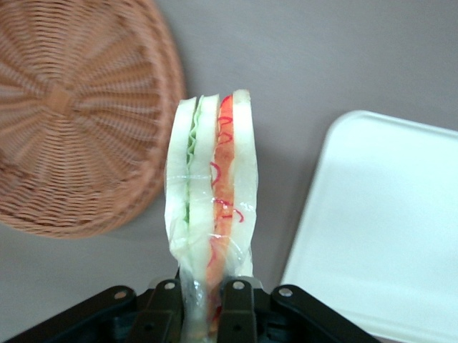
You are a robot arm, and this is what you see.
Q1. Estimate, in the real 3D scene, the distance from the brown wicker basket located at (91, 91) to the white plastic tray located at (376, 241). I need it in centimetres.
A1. ~37 centimetres

